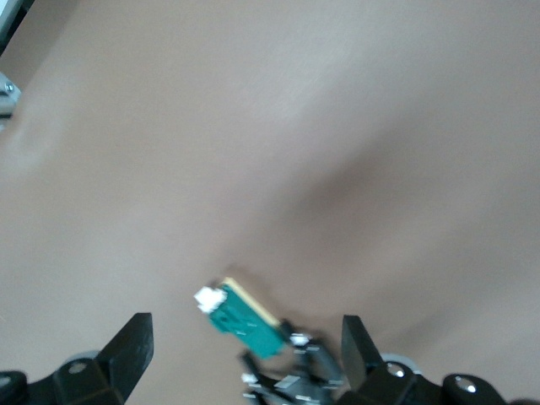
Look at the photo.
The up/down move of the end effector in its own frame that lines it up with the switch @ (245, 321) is 12.7 cm down.
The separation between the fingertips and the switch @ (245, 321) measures 28.8 cm.
